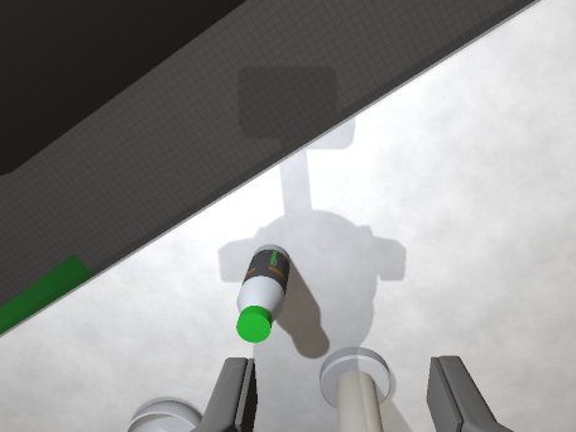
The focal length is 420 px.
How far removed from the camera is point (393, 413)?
554mm

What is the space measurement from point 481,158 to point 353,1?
0.759 m

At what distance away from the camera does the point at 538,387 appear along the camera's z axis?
20.62 inches

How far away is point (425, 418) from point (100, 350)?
43.7 cm

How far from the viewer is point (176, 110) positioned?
1.159 meters

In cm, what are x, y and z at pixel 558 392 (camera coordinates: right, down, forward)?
(35.2, 22.9, 52.4)

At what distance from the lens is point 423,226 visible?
0.467 m

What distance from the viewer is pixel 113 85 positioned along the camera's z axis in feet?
3.427

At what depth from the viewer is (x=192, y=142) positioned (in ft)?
3.881

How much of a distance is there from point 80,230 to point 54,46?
0.760 m

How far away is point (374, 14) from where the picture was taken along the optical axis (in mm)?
1045

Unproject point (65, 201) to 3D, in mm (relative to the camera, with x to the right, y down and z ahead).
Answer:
(-644, -41, 1269)

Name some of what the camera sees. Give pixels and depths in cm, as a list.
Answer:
- bottle (263,292): 39.0 cm
- bowl (158,427): 58.3 cm

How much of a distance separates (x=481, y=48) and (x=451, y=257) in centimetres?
22.1

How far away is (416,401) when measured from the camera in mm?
545
